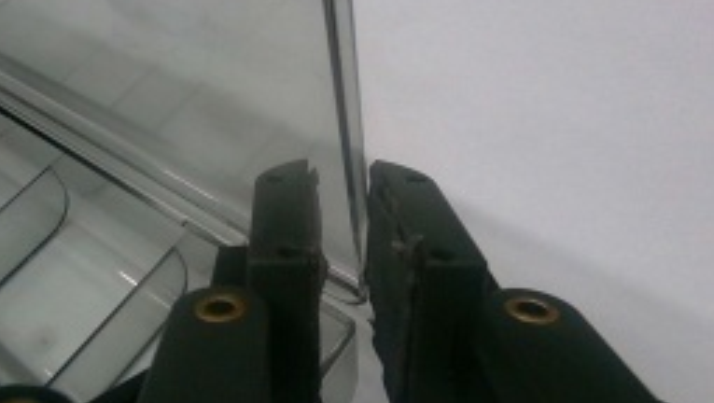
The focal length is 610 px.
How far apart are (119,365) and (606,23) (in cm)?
22.6

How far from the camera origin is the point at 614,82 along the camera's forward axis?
0.240m

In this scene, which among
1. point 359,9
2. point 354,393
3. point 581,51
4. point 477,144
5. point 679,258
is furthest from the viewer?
point 359,9

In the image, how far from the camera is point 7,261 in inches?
7.79

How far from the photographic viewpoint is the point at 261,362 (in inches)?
2.37

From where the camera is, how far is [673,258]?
0.195 metres

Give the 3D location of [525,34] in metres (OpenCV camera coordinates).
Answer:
(0.068, -0.068, 0.258)

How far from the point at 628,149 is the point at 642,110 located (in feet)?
0.066

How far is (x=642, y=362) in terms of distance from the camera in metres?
0.177

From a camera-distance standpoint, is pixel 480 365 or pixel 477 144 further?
pixel 477 144

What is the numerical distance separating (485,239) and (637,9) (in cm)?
13.3

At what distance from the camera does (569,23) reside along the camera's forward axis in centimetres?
26.0

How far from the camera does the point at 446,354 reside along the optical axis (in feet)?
0.254

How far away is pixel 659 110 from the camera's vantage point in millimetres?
230

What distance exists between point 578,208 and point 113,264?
0.504 feet

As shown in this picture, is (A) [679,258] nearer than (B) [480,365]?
No

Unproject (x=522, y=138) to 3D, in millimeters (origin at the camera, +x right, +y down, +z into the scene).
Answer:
(58, -23, 225)

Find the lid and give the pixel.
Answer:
(149, 6)
